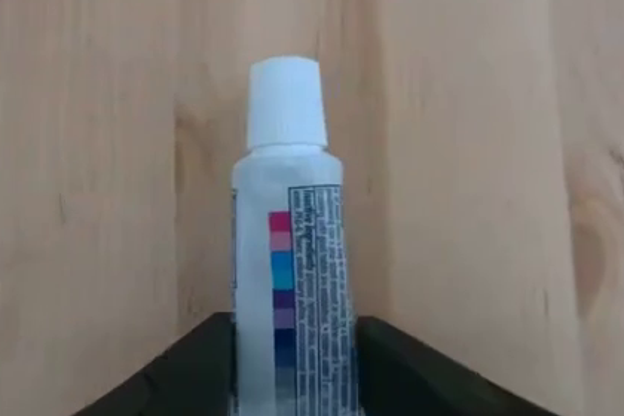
What distance is the white cap from the camera at, in inches? Roughly is fine.
Approx. 4 inches
More than 1 inch wide: is that true of the white cap?
No
